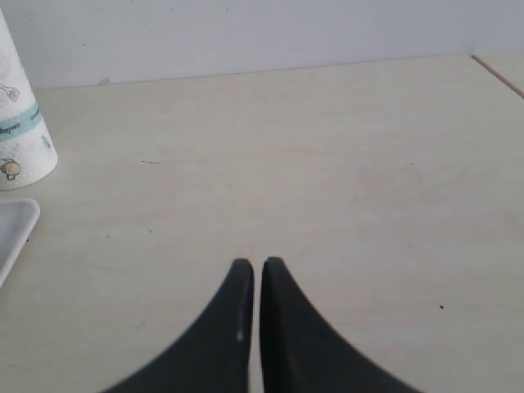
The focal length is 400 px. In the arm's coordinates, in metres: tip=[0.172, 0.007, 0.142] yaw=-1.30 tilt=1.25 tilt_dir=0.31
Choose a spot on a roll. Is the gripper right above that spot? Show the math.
Roll: pixel (20, 139)
Going straight down, the gripper lands: below the image
Gap right in the image ≈ -0.259 m
Gap up in the image ≈ 0.283 m
Image right, in the arm's axes = (cos(yaw), sin(yaw)) = (cos(-1.30), sin(-1.30)) = (0.267, -0.964)
Image up, in the arm's axes = (-sin(yaw), cos(yaw)) = (0.964, 0.267)
Move = gap right × image right + gap up × image up = -0.259 × (0.267, -0.964) + 0.283 × (0.964, 0.267) = (0.204, 0.325) m
Target = tip + move = (0.172, 0.007) + (0.204, 0.325) = (0.376, 0.332) m
Distance to move = √(0.204² + 0.325²) = 0.384 m
Lined up (within 0.02 m)? 0.384 ≥ 0.02, so no
